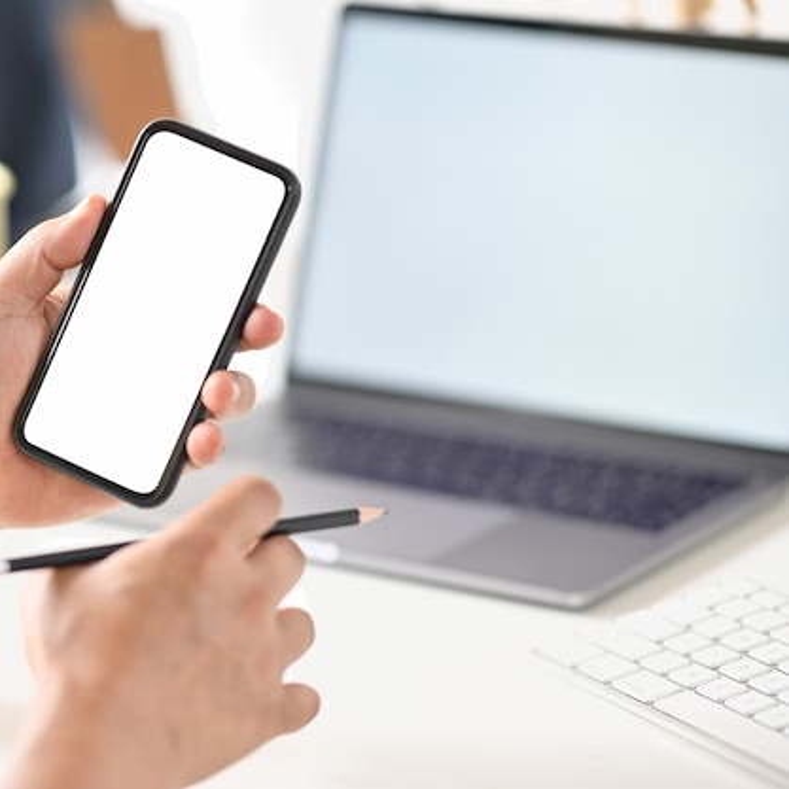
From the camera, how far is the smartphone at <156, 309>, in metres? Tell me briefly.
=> Maybe 1.05 metres.
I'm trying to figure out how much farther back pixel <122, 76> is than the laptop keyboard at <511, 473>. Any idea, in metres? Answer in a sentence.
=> I'd say 0.41 metres.
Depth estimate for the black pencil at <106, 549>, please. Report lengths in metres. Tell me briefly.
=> Maybe 0.94 metres.
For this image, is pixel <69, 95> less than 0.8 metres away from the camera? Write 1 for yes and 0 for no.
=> 0
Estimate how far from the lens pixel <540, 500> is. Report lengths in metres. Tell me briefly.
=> Roughly 1.20 metres from the viewpoint.
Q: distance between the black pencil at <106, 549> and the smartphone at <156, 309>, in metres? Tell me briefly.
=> ~0.14 metres
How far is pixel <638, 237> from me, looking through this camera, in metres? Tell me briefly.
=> 1.28 metres, roughly.
